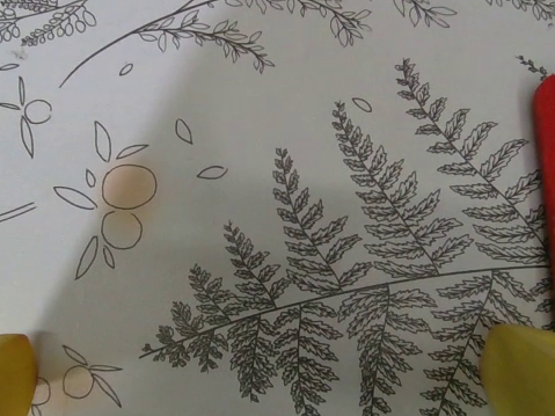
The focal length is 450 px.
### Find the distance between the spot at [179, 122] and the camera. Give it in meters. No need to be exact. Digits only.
0.11

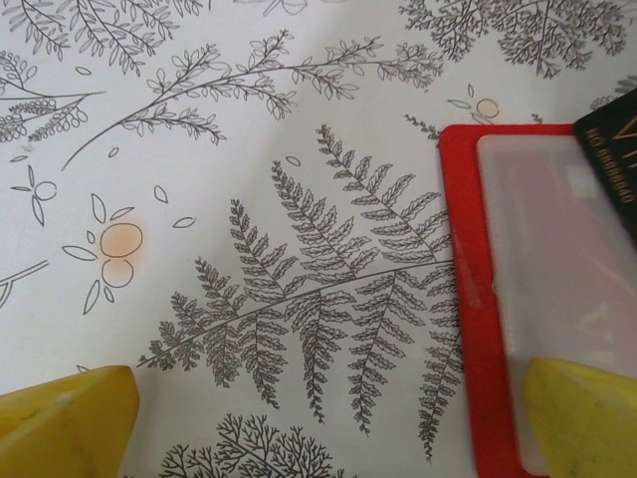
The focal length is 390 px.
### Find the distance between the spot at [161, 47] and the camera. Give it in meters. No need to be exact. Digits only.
0.13

